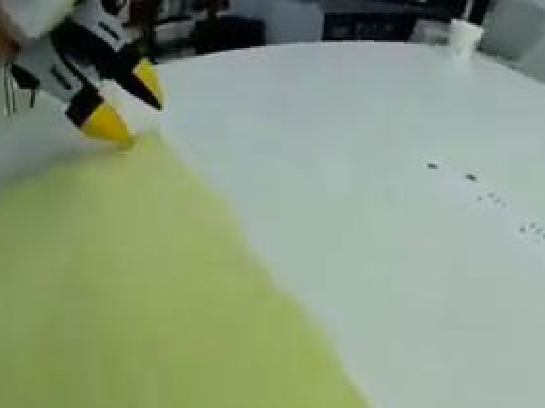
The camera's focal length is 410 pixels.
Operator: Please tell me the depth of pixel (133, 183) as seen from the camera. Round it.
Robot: That's 0.30 m.
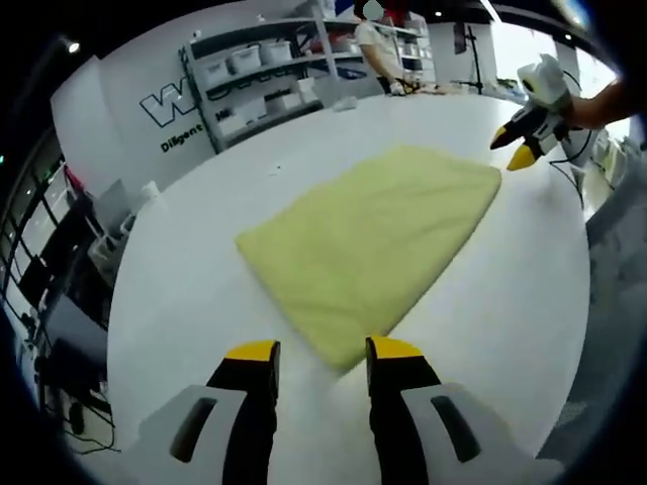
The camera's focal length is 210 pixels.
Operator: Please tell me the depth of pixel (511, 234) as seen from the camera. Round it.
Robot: That's 0.18 m.
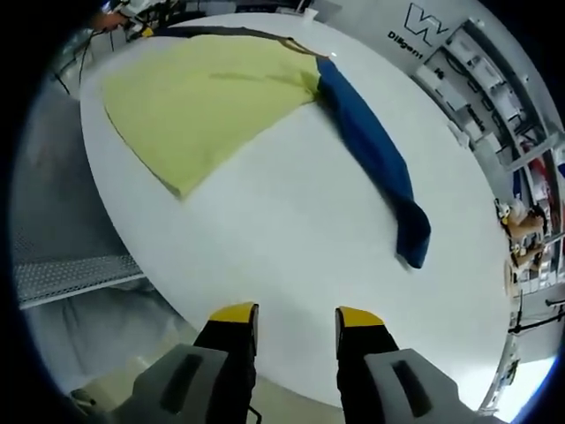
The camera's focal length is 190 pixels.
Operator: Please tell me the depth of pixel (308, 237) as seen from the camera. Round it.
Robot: That's 0.16 m.
